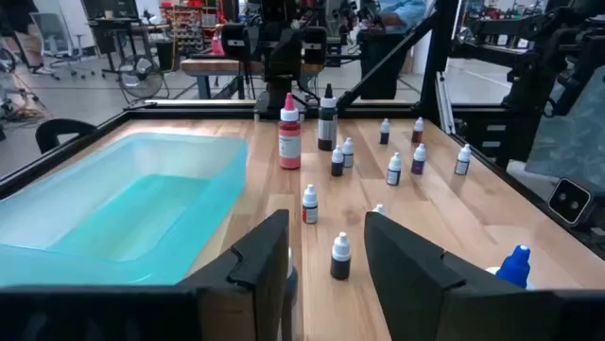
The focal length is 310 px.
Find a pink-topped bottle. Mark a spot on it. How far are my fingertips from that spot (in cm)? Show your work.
Where the fingertips would meet: pixel (332, 227), depth: about 11.0 cm
Pink-topped bottle: pixel (288, 115), depth: about 46.1 cm
Ahead = object depth - fingertip depth = 46.1 - 11.0 = 35.1 cm
Right of the fingertips: about -3.4 cm
Down from the fingertips: about -10.7 cm
Distance = sqrt(ahead^2 + right^2 + down^2) = sqrt(35.1^2 + (-3.4)^2 + (-10.7)^2) = 36.9 cm
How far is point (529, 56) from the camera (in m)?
0.709
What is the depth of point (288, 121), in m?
0.465
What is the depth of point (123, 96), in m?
3.996
